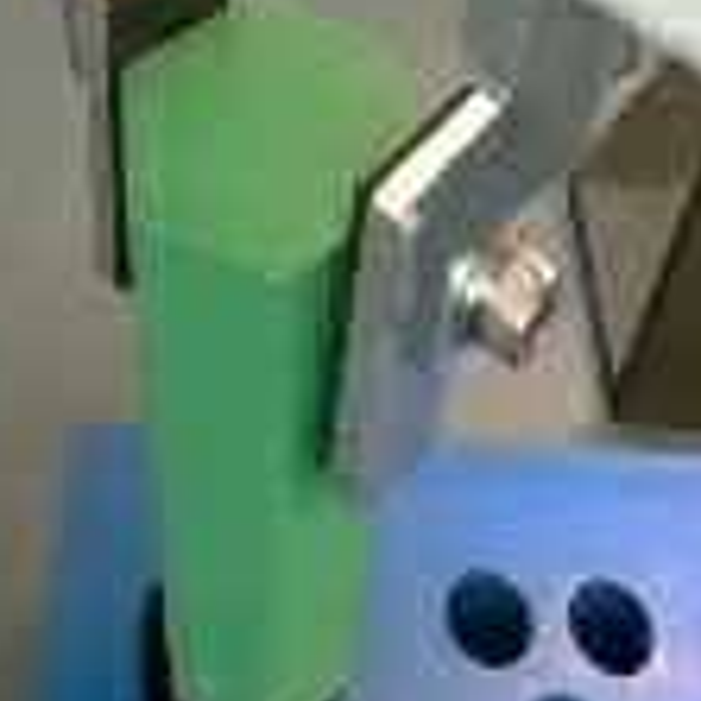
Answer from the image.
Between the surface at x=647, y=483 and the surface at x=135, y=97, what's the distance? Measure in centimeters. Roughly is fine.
16

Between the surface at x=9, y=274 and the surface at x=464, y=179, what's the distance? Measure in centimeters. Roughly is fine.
24

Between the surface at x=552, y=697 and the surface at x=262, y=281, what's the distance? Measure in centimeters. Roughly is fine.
12

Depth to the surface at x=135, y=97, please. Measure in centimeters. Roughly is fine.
14

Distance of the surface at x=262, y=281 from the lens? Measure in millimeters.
123

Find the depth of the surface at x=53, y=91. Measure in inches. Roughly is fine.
15

